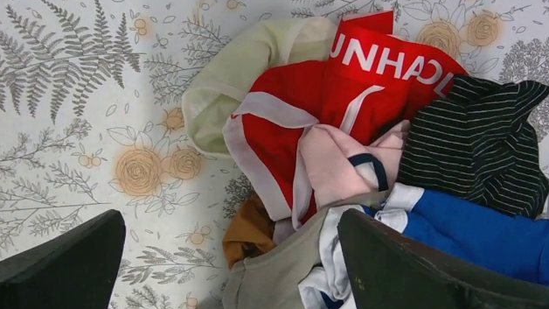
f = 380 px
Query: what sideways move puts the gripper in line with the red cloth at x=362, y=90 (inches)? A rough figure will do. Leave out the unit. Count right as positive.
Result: 4
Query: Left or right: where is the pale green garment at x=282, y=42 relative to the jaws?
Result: right
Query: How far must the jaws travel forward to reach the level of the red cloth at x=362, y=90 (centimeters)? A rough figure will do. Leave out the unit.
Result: 14
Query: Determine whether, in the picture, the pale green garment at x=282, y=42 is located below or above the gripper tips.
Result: above
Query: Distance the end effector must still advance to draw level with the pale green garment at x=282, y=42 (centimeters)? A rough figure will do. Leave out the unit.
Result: 19
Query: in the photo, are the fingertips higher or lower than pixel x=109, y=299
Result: higher
